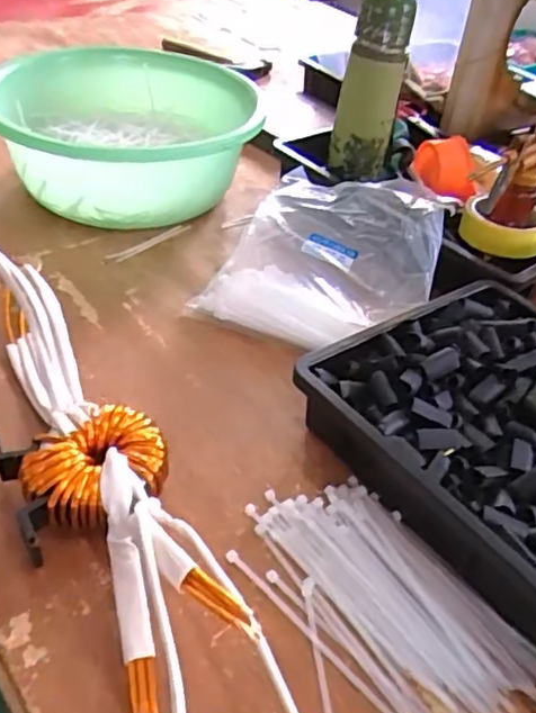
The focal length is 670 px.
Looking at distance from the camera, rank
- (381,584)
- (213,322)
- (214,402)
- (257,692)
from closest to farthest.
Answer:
(257,692)
(381,584)
(214,402)
(213,322)

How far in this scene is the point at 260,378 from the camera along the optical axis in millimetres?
592

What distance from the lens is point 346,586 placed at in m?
0.441

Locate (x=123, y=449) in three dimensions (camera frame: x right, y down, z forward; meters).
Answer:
(-0.097, 0.062, 0.460)

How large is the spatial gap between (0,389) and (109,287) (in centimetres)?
16.1

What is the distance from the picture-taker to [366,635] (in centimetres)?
41.9

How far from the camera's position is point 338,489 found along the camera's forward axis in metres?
0.495

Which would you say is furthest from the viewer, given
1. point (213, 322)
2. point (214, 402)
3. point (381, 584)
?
point (213, 322)

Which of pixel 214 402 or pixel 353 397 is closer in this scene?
pixel 353 397

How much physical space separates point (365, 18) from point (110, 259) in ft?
1.244

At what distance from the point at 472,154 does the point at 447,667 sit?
2.130 feet

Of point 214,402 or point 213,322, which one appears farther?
point 213,322

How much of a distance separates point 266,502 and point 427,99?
28.78 inches

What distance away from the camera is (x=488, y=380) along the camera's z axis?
1.745 ft

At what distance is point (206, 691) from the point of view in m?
0.391

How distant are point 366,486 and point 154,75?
620 millimetres

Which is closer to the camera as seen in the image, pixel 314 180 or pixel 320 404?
pixel 320 404

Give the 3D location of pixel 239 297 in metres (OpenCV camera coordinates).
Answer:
(-0.027, -0.056, 0.639)

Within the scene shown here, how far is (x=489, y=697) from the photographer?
0.396m

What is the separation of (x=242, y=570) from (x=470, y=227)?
1.558 ft

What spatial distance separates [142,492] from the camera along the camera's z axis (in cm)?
43.9

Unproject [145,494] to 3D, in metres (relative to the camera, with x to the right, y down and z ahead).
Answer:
(-0.078, 0.088, 0.439)

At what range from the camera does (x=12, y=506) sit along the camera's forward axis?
469 mm
